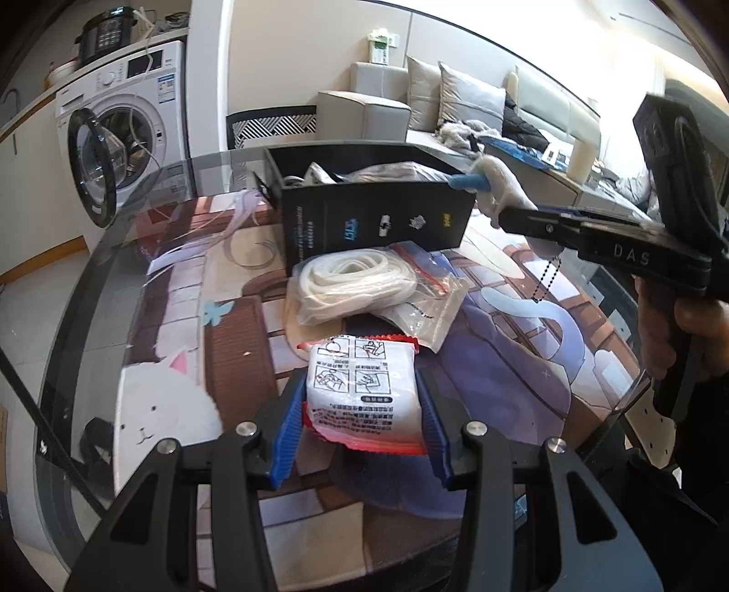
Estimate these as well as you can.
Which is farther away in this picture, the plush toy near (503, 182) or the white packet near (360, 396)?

plush toy

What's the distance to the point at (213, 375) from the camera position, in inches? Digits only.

5.8

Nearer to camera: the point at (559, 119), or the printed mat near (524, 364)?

printed mat near (524, 364)

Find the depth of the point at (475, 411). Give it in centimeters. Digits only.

14.9

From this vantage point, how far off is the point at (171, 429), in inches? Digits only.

4.6

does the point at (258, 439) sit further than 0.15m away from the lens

No.

